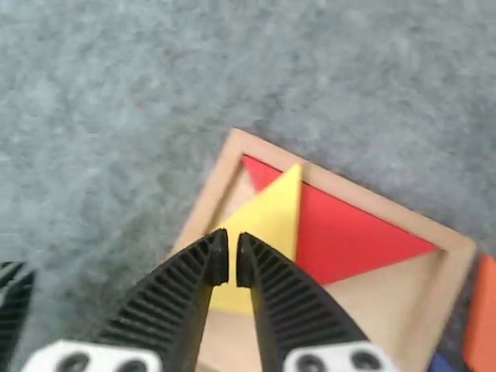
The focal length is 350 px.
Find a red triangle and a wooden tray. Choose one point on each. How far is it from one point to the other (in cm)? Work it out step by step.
Red triangle: pixel (345, 242), depth: about 16.5 cm
Wooden tray: pixel (400, 302), depth: about 16.6 cm
Difference in the image plane: about 3.9 cm
Depth difference = 16.6 - 16.5 = 0.1 cm
Total distance = sqrt(difference in the image plane^2 + depth difference^2) = sqrt(3.9^2 + 0.1^2) = 3.9 cm
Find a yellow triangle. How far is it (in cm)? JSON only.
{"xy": [269, 216], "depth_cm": 16.9}
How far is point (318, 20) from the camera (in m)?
0.19
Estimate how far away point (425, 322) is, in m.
0.16
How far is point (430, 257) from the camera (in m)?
0.16
